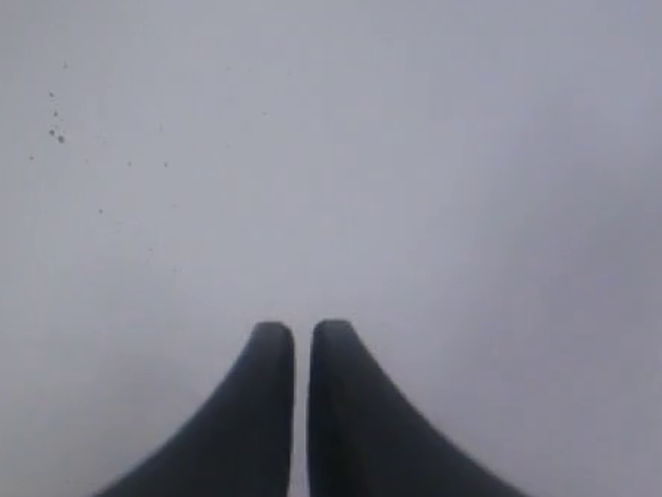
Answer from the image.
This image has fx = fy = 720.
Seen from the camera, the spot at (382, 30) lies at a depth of 546 millimetres.
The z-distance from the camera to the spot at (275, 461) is 74 millimetres.
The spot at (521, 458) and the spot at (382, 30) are 471 millimetres apart.
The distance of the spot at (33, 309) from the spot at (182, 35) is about 279 millimetres.
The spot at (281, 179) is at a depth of 605 millimetres.
